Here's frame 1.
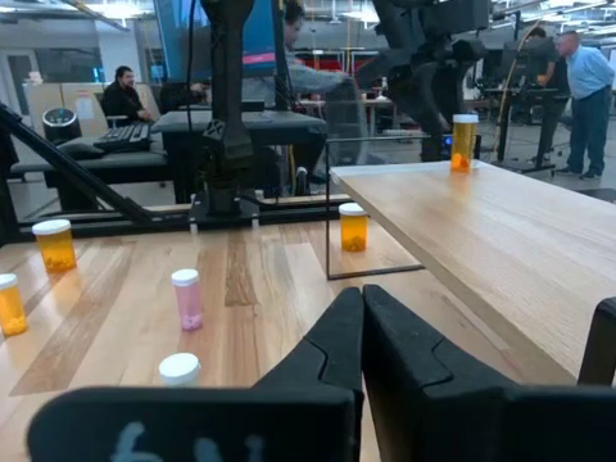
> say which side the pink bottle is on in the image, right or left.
Left
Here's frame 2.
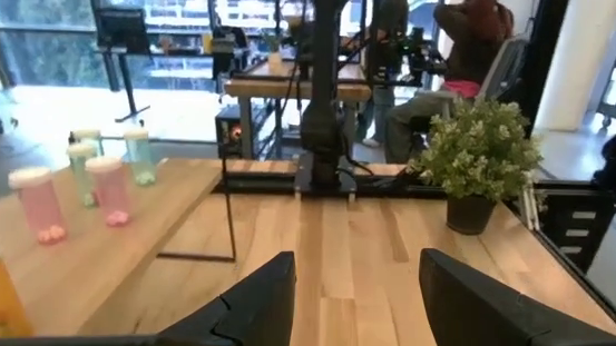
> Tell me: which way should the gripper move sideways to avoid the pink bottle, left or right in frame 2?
Right
